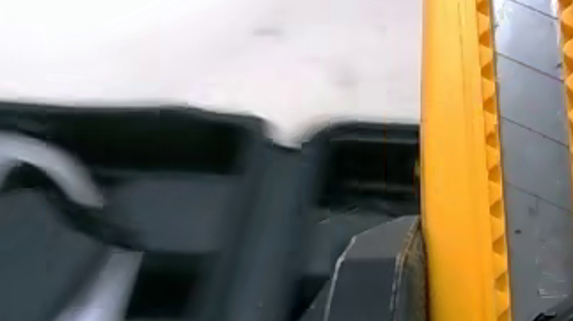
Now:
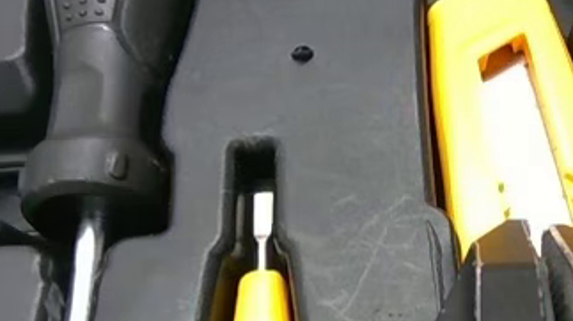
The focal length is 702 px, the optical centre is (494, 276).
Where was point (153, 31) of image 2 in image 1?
hidden
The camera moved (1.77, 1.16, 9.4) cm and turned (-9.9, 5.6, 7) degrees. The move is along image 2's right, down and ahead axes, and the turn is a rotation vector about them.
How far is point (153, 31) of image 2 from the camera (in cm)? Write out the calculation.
Match in image 1: hidden, so can't triangulate
Depth ≈ 12.5 cm
